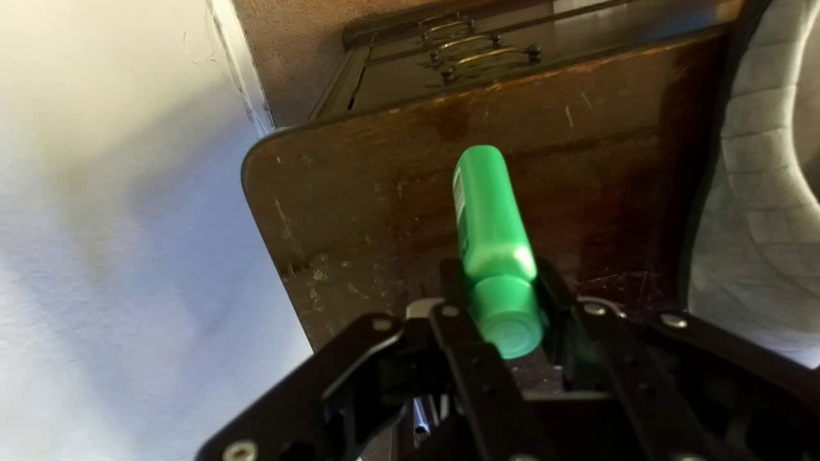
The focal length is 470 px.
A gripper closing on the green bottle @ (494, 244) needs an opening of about 2.3 cm.
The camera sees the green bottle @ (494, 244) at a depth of 15.7 cm.
